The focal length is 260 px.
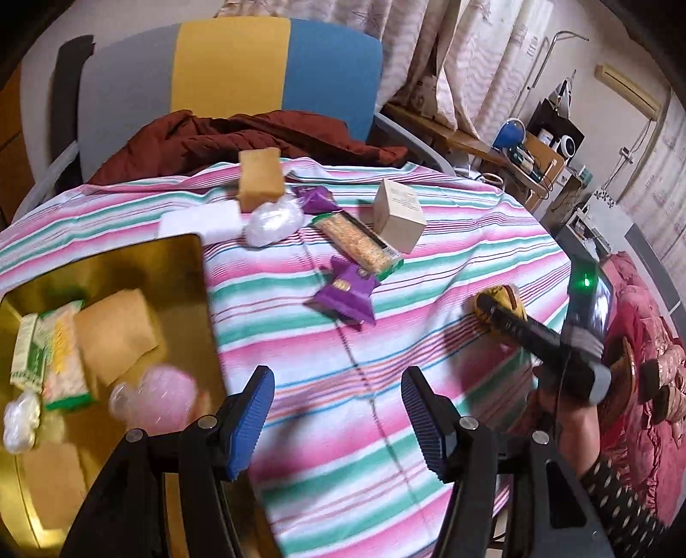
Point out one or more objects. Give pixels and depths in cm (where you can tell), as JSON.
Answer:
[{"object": "striped tablecloth", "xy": [386, 429], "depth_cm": 18.1}, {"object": "red quilt", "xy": [643, 344]}, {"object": "chair", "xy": [257, 73]}, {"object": "pink bag", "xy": [159, 399], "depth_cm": 12.8}, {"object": "tan sponge", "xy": [260, 178], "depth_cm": 27.5}, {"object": "cream box", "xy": [399, 215], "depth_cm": 28.4}]

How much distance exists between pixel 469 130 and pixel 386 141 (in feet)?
1.895

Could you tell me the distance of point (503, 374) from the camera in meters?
0.240

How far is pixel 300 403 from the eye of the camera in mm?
180

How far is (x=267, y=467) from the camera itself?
0.482ft

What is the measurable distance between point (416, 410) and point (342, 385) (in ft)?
0.354

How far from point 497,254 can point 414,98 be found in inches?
42.11

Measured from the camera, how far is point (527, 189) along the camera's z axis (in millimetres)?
1486

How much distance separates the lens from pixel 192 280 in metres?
0.221

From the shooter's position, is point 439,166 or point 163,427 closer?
point 163,427

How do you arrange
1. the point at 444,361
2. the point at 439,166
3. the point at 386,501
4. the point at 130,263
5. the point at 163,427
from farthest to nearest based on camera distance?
1. the point at 439,166
2. the point at 444,361
3. the point at 130,263
4. the point at 386,501
5. the point at 163,427

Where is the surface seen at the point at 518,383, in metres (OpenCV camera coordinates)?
(0.205, 0.095, 0.236)

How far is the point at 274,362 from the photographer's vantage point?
0.195m

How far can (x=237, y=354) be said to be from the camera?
192 mm

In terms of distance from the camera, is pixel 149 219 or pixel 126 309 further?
pixel 149 219

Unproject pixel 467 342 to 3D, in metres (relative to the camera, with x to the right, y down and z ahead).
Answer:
(0.138, 0.046, 0.254)

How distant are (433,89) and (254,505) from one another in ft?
4.504

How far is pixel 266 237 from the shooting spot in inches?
9.74
